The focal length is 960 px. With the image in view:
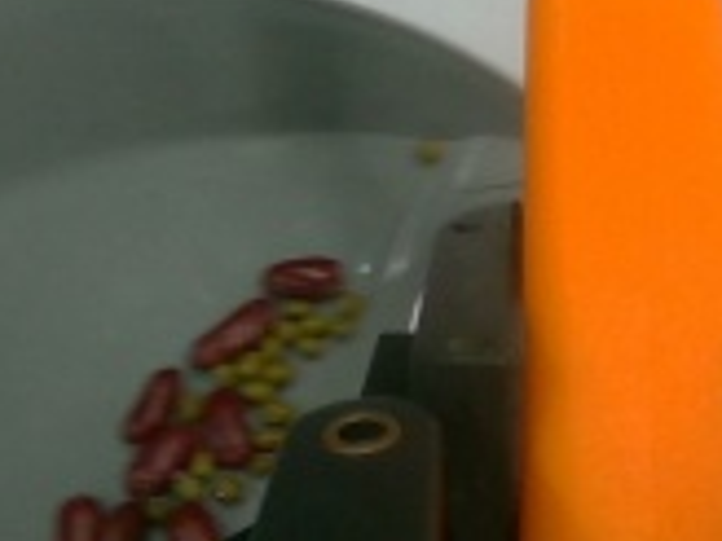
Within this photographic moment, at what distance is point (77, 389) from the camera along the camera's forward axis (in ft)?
0.638

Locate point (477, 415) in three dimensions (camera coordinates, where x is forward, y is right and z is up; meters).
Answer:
(0.078, 0.010, -0.012)

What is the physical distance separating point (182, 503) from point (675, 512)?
0.119 metres

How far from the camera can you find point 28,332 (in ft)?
0.662

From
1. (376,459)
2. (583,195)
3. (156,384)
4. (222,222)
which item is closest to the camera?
(376,459)

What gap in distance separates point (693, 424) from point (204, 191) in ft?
0.499

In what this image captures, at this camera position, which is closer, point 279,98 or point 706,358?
point 706,358

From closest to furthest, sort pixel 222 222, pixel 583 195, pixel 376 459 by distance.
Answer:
pixel 376 459
pixel 583 195
pixel 222 222

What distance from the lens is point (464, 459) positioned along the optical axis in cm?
7.9

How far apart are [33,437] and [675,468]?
143 millimetres

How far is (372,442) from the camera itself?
72 mm

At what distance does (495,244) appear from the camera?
0.102 metres

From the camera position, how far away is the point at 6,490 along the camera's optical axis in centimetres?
18.6

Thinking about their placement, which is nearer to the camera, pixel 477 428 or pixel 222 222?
pixel 477 428

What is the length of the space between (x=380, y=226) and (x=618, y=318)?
0.123 m

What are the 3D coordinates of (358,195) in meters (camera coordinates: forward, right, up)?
(0.209, 0.000, 0.016)

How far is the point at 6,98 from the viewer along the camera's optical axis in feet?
0.690

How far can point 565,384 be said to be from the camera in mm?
82

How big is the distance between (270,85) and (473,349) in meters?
0.148

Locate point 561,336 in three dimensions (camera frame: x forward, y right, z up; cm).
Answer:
(8.4, 1.8, -0.6)

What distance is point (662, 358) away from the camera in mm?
81

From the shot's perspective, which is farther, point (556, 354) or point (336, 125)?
point (336, 125)
